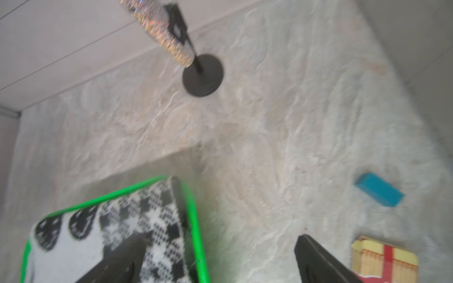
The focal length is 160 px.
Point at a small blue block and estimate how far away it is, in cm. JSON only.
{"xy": [378, 192], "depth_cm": 25.9}
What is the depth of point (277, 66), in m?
0.382
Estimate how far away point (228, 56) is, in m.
0.429
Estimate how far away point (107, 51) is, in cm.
50.1
